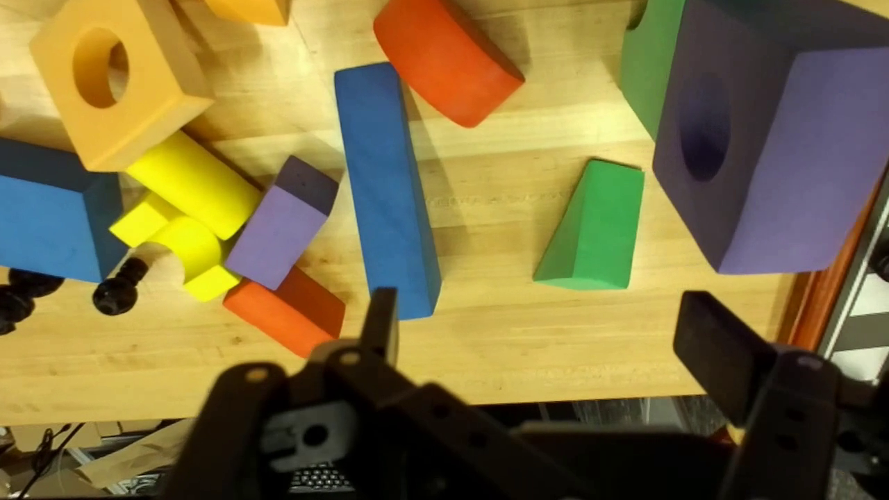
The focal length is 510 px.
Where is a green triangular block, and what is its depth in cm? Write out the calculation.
Position in the image: (608, 226)
Endpoints: (560, 219), (636, 233)
Size in the image = √((636 - 560)² + (233 - 219)²) = 77 px
Real size ≈ 4.8 cm
Distance from the camera = focal length · real size / size in the image = 510 · 4.8 / 77 = 31.8 cm
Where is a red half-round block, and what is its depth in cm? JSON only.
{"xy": [445, 60], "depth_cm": 24.0}
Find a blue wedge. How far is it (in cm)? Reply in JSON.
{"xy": [386, 187], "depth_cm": 29.1}
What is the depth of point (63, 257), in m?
0.327
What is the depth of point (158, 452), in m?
1.997
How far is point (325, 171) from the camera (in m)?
0.324
